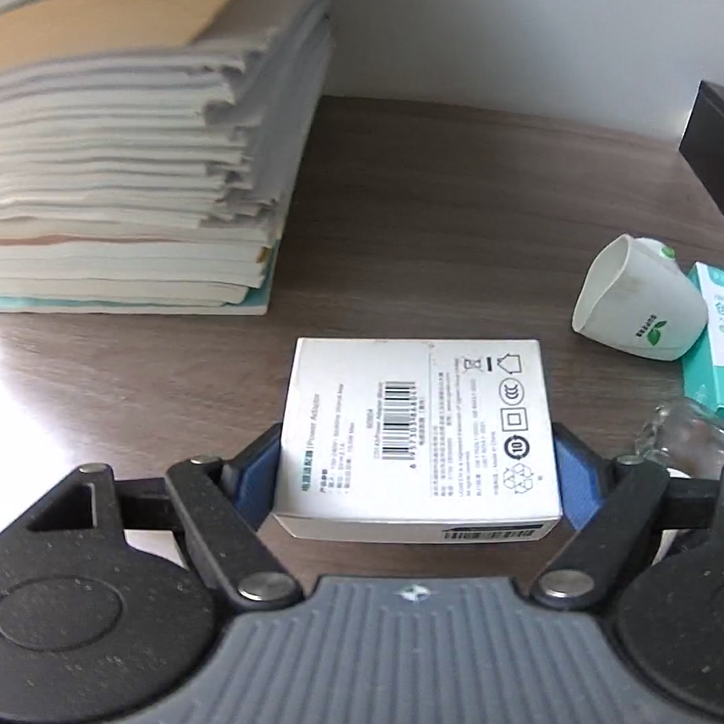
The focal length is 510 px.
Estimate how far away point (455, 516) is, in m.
0.121
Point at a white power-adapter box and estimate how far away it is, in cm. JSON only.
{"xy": [421, 418], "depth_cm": 13.8}
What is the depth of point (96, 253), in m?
0.205
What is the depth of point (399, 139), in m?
0.371
